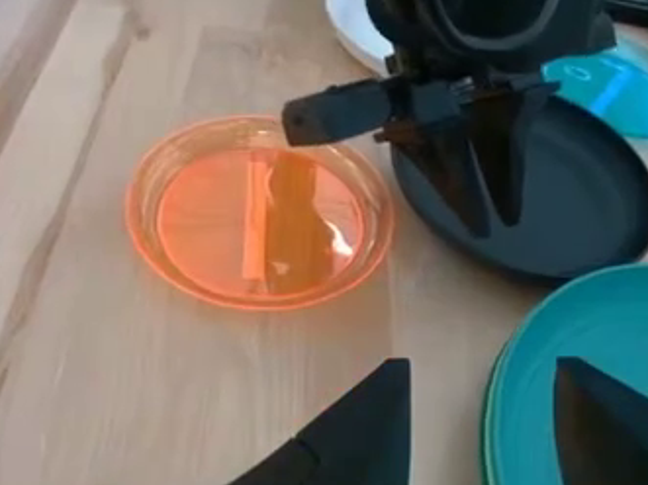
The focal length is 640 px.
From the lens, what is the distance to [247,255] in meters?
0.380

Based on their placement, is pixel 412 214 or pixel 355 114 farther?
pixel 412 214

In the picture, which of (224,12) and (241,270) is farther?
(224,12)

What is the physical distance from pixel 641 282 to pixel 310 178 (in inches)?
8.59

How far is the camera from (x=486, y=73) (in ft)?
1.027

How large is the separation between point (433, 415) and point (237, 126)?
23.8 centimetres

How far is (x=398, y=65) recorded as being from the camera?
0.320m

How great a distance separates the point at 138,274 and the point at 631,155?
0.350 metres

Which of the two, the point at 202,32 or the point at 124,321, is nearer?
the point at 124,321

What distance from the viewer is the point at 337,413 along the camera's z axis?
0.081 m

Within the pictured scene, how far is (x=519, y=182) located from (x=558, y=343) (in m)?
0.091

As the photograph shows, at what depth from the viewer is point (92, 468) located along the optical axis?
29.3cm

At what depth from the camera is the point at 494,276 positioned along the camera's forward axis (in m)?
0.392

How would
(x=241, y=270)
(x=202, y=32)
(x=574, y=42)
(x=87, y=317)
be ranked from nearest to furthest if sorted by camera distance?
(x=574, y=42) → (x=87, y=317) → (x=241, y=270) → (x=202, y=32)

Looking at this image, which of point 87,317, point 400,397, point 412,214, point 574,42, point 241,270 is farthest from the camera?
point 412,214

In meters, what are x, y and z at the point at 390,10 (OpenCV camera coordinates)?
(0.033, -0.110, 0.305)

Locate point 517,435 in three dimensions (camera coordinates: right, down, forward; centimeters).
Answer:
(9.3, 9.3, 29.2)

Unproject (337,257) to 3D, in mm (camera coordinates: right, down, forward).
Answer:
(10, 9, 386)

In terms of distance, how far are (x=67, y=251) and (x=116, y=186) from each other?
5.4cm

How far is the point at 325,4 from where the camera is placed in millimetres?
570

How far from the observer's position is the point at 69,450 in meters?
0.297

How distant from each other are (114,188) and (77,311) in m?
0.089

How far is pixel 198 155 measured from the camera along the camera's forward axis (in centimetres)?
42.4
